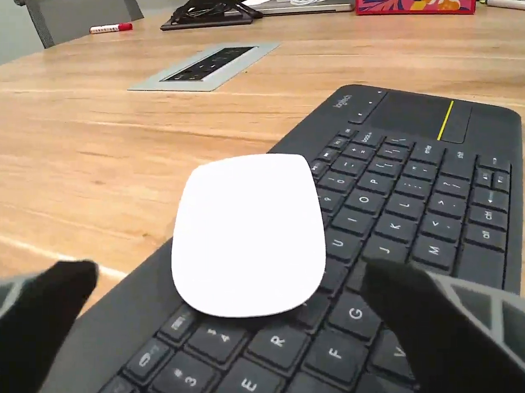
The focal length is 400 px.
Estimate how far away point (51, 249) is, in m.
0.217
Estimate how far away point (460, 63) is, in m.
0.439
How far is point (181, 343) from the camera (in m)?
0.131
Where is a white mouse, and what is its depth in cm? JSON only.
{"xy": [248, 234], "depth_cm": 16.7}
